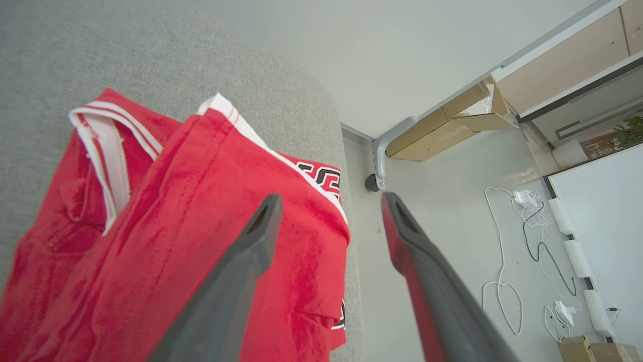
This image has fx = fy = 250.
Say how far the pale floor located at (442, 211) is from the spot at pixel (420, 56). Give it in centimetres. Answer in JSON.
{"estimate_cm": 93.4}
Which of these two is further from the camera: the spot at pixel (64, 46), the pale floor located at (442, 211)? Answer in JSON.
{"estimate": "pale floor located at (442, 211)"}
Which of the spot at pixel (199, 52) and the spot at pixel (517, 227) is at the greater distance from the camera? Answer in JSON.
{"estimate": "spot at pixel (517, 227)"}
what is distance of the spot at pixel (138, 115) to the camera
Give it in centimetres. Answer in JSON.
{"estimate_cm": 15.4}
How much distance separates the camera from the spot at pixel (334, 38)? Give it in centimetres. Answer in JSON.
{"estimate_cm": 58.2}
How far apart, point to point, are the spot at pixel (338, 46) and the spot at pixel (334, 38)? Give it in centimetres. Answer in JSON.
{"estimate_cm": 2.1}
How far is the spot at pixel (338, 46) from me, looking through this camera? Give it in centimetres. Answer in JSON.
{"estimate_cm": 59.9}
